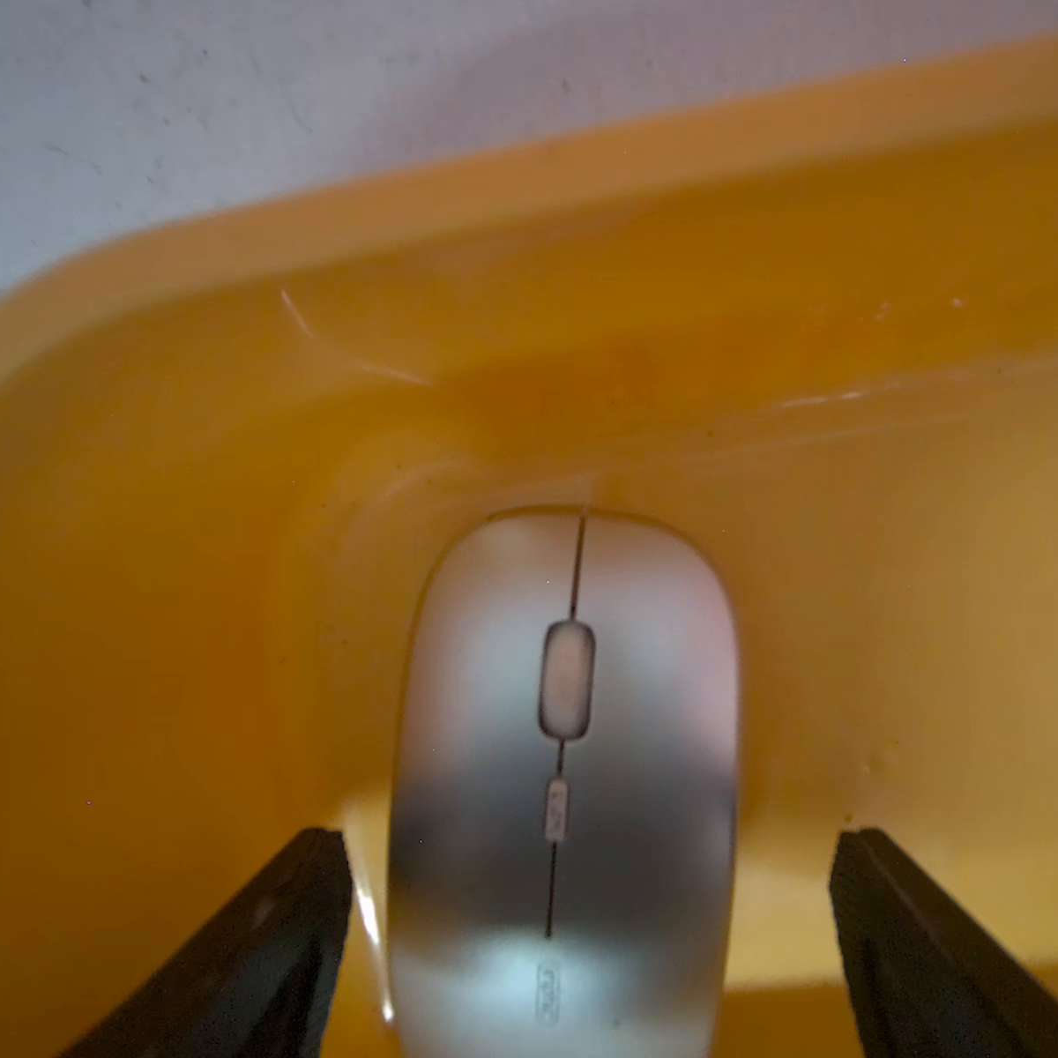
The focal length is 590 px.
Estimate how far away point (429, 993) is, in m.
0.094
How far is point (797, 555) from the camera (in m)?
0.111
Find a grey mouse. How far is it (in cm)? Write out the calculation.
Position in the image: (562, 813)
Edges: (395, 784), (736, 784)
Size in pixels = 736 - 395 = 341 px
True size ≈ 5.5 cm
Depth = focal length · true size / size in pixels = 590 · 5.5 / 341 = 9.5 cm
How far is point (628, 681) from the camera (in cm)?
9.3
